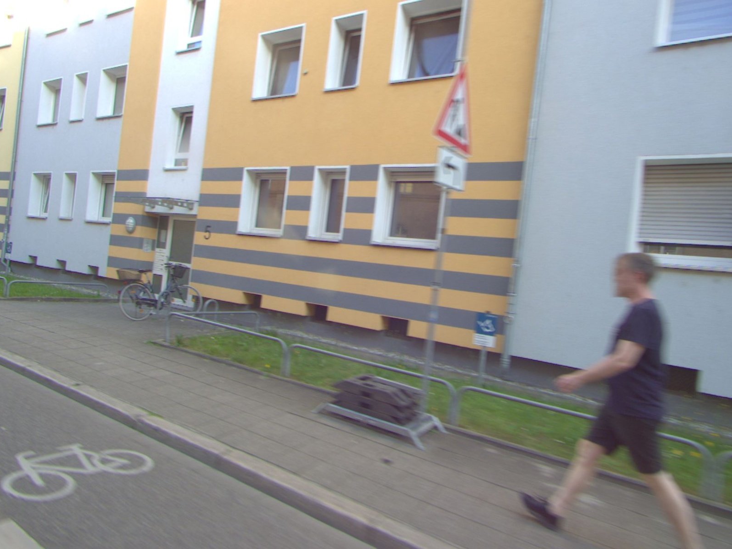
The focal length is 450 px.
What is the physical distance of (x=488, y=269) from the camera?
6.92 meters

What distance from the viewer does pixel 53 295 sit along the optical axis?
1091cm

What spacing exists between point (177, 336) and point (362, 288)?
3185mm

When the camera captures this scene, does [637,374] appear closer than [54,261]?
Yes

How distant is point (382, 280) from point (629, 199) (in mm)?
3895

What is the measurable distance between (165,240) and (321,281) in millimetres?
5304

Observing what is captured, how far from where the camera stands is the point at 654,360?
250 cm

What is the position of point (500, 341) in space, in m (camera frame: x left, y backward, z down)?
(-2.03, -6.72, 0.98)

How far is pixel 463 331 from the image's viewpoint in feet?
23.1

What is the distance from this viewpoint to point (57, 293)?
37.5 ft

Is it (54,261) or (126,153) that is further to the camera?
(54,261)

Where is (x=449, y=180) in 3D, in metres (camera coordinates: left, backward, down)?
(-0.76, -4.08, -0.81)

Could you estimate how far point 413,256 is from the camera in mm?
7587

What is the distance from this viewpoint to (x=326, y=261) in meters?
8.51

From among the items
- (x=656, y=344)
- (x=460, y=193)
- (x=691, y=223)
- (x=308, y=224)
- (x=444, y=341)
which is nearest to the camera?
(x=656, y=344)

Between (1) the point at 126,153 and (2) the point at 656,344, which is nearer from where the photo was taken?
(2) the point at 656,344

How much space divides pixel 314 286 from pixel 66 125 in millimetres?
10377

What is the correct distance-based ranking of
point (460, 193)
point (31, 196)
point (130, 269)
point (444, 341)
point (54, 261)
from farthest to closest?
1. point (31, 196)
2. point (54, 261)
3. point (130, 269)
4. point (444, 341)
5. point (460, 193)

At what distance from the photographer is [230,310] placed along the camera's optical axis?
32.8 ft

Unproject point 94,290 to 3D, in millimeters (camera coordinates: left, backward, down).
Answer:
(7503, -12744, 425)

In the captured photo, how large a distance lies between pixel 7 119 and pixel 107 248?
850cm

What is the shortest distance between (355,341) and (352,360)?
101 cm

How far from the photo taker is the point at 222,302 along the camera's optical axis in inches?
400
